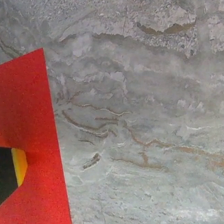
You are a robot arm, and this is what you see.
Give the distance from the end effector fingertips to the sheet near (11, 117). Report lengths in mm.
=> About 226 millimetres
